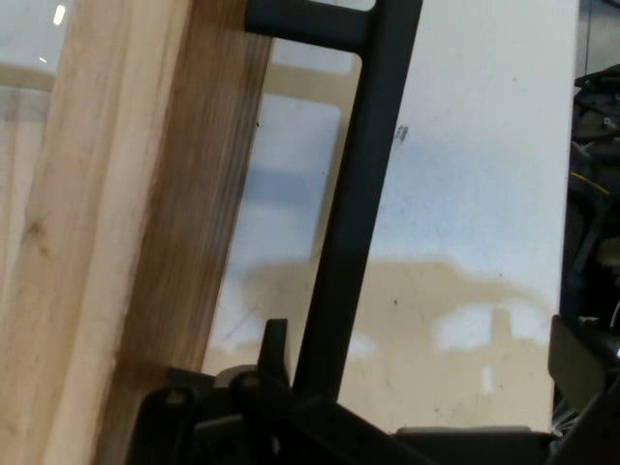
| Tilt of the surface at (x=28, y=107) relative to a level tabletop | 8 degrees |
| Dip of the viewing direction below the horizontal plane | 85 degrees |
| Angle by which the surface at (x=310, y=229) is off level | 0 degrees |
